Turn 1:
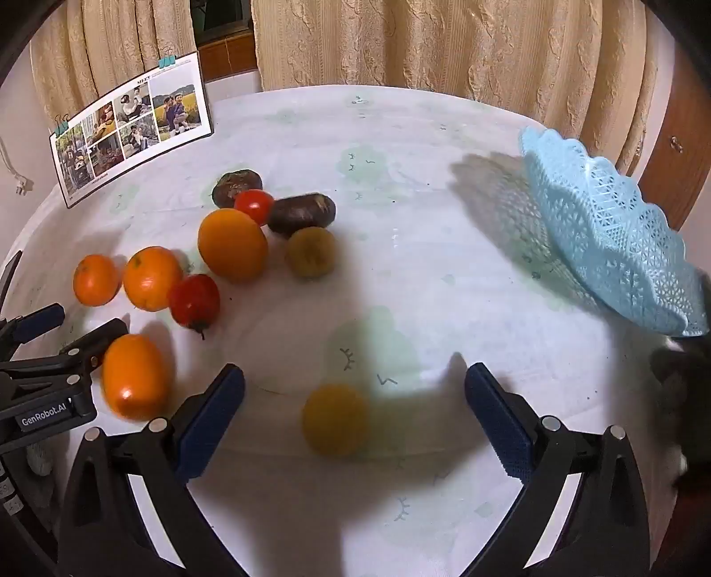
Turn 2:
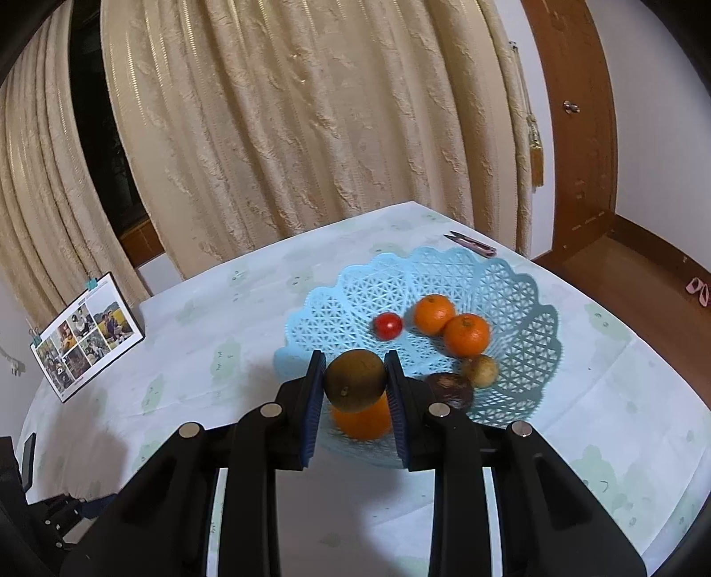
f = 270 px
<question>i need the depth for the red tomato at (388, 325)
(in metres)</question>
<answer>0.247 m</answer>
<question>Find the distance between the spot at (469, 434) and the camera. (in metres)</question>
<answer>0.066 m</answer>
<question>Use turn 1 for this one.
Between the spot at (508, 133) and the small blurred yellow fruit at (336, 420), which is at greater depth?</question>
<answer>the spot at (508, 133)</answer>
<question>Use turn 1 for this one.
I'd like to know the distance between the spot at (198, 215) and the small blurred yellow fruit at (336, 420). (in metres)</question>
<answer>0.186 m</answer>
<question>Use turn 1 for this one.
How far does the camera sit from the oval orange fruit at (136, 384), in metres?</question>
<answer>0.082 m</answer>
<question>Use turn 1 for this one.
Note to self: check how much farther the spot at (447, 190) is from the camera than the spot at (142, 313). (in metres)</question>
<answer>0.066 m</answer>
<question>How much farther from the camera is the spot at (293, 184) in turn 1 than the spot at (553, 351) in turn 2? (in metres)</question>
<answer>0.068 m</answer>
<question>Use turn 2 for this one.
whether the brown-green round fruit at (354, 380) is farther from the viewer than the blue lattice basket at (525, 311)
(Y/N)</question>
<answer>N</answer>
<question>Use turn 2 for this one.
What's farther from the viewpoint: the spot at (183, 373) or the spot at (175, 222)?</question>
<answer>the spot at (175, 222)</answer>
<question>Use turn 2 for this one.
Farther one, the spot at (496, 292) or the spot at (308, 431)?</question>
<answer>the spot at (496, 292)</answer>
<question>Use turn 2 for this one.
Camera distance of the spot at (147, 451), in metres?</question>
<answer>0.197 m</answer>
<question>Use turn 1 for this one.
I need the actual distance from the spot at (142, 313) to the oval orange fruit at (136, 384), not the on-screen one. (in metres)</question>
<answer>0.070 m</answer>
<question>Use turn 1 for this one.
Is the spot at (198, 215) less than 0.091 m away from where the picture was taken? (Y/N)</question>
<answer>N</answer>
